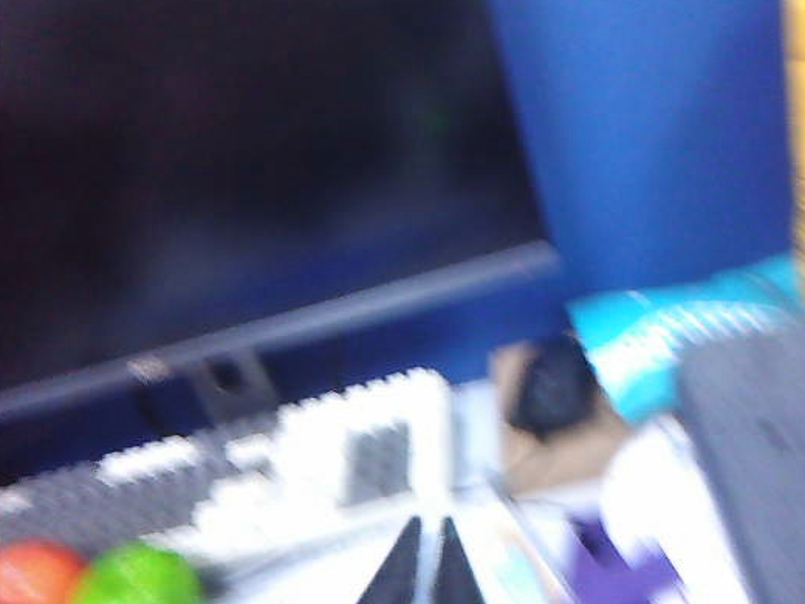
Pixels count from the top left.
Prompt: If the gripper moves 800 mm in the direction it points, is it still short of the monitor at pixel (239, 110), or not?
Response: No

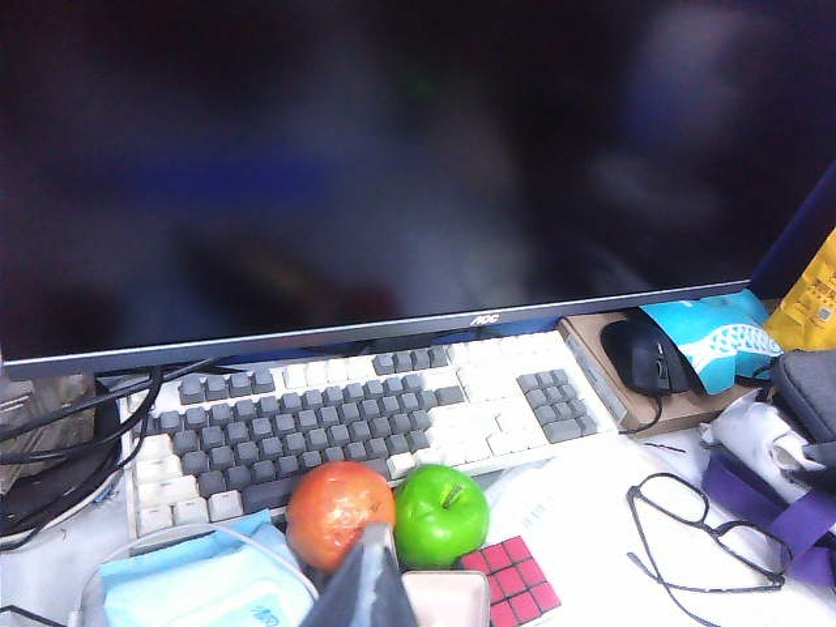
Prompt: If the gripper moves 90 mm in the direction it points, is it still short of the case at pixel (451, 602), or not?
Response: Yes

